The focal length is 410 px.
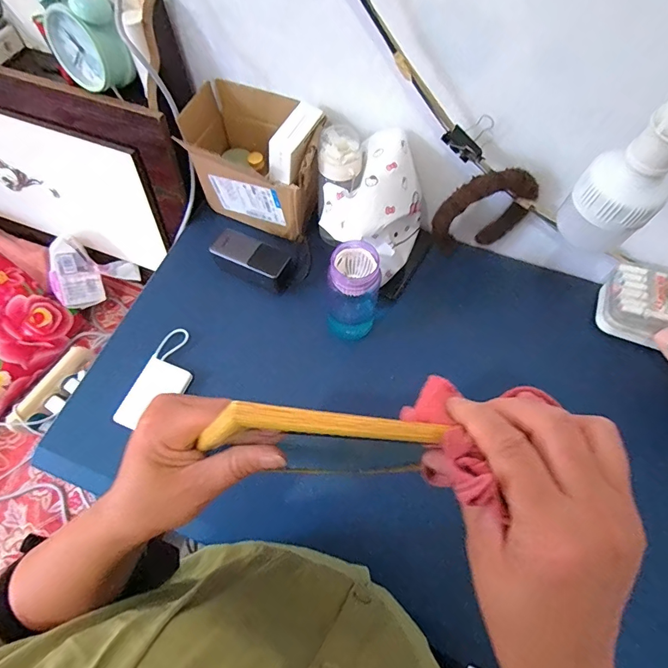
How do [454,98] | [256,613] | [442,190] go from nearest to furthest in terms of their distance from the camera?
[256,613], [454,98], [442,190]

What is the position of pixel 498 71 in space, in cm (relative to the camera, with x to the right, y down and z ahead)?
(20.4, -32.6, 50.9)

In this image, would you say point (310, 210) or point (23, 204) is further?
point (23, 204)

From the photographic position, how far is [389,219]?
0.58m

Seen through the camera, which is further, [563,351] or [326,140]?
[563,351]

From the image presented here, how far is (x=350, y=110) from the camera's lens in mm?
630

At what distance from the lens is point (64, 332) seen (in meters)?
0.96

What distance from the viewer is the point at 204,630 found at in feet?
0.73

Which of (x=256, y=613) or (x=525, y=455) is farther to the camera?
(x=256, y=613)

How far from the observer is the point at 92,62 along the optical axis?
640mm

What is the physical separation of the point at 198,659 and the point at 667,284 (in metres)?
0.75

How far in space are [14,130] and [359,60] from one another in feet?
4.55

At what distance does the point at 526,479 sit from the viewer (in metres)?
0.17

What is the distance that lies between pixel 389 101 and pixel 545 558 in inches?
23.78

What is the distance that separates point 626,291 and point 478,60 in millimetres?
399

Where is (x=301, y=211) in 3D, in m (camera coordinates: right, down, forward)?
(-0.053, -0.201, 0.674)

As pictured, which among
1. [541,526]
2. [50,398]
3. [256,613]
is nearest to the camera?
[541,526]

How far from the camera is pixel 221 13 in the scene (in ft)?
1.96

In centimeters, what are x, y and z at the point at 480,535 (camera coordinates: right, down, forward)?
(6.8, 9.4, 18.9)

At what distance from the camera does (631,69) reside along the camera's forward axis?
1.502ft

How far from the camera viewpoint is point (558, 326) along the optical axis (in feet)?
2.54

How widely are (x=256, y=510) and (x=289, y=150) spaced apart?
0.51 m

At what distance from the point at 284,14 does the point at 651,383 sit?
80.3 cm
